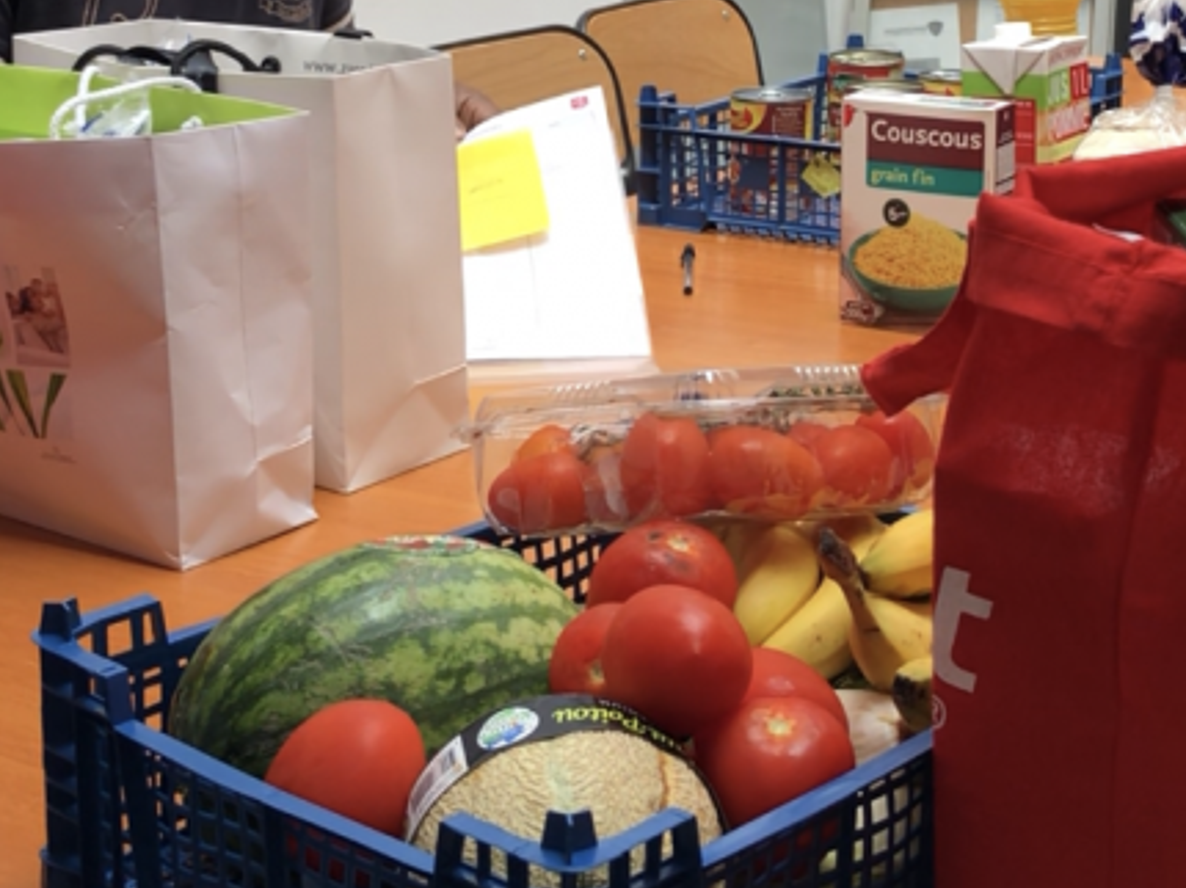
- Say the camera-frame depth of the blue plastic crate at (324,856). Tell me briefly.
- I'd estimate 1.2 meters.
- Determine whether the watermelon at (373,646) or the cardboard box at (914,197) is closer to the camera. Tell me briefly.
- the watermelon
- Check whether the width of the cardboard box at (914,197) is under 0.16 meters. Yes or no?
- yes
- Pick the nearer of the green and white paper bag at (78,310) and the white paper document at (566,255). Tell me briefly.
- I'd say the green and white paper bag.
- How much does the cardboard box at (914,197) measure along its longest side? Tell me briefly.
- It's about 0.2 meters long.
